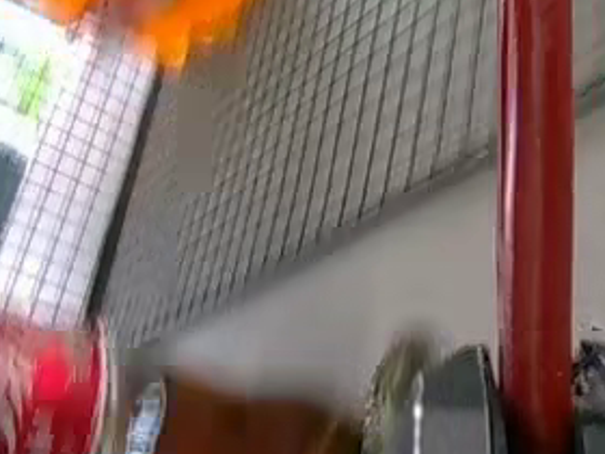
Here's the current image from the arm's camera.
Tell me the distance from the viewpoint to the spot at (33, 424). (in meters)
0.178m
Relative to the camera, is the spot at (68, 344) farther off than the spot at (96, 282)?
no
Does the camera see the spot at (227, 37) from a shorter distance than the spot at (327, 14)?
no
How far is the spot at (227, 29) from the spot at (68, 344) in meters?
0.281m
